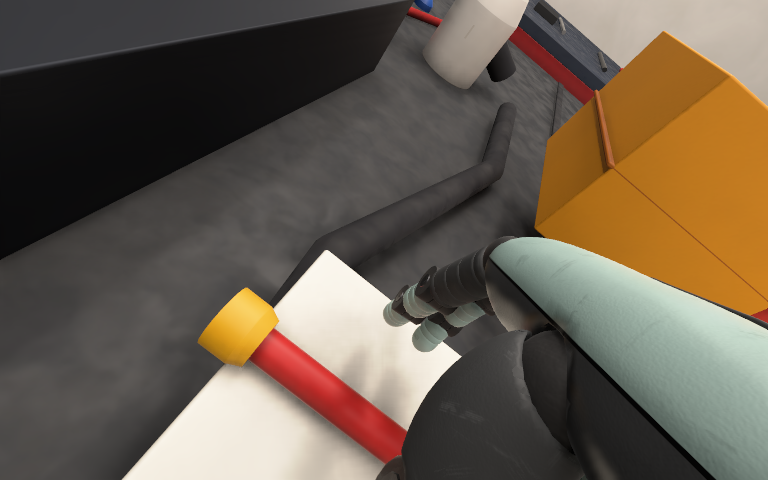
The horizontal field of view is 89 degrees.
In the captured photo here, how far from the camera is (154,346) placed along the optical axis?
23.2 cm

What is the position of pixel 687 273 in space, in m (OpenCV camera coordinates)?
(0.273, 0.030, 0.350)

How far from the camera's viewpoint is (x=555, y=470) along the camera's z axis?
0.219 ft

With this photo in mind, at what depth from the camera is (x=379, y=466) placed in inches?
7.22

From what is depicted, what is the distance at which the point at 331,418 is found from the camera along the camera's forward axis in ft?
0.584

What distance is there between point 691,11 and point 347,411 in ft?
9.552

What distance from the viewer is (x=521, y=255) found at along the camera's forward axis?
0.101m

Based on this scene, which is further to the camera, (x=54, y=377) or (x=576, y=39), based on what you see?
(x=576, y=39)

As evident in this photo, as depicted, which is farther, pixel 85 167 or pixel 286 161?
pixel 286 161

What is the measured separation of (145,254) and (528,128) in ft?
2.719

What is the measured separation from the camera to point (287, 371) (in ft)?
0.575

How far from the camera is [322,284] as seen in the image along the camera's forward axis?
0.748 feet

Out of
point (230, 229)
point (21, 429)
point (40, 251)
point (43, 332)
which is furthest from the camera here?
point (230, 229)

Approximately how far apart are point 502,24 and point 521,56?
71.1 cm

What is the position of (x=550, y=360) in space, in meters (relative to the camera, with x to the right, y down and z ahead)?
(0.030, 0.022, 0.070)

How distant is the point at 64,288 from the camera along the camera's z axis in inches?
8.86

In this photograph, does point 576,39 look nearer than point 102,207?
No

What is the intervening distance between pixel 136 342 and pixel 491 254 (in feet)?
0.708

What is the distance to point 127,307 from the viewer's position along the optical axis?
0.236 m

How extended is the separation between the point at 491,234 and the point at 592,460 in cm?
47.5

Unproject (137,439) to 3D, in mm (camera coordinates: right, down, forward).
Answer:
(-128, 104, 202)

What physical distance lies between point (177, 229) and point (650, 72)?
474mm

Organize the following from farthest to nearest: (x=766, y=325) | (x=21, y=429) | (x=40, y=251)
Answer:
(x=40, y=251) > (x=21, y=429) > (x=766, y=325)
